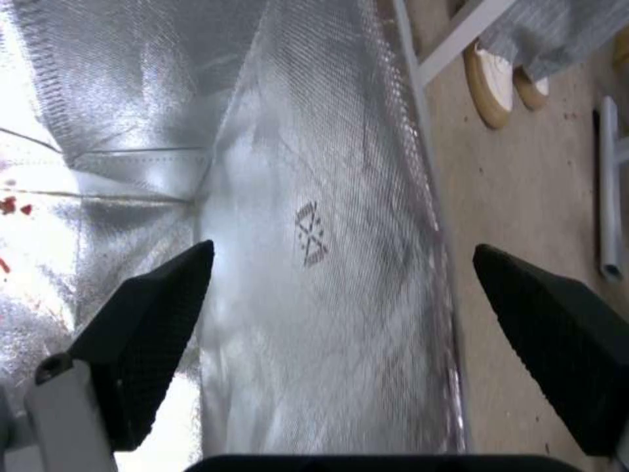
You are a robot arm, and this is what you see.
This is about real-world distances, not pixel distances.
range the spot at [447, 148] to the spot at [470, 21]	15 cm.
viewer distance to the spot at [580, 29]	62 cm.
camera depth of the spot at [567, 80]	89 cm.
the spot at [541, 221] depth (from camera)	65 cm.
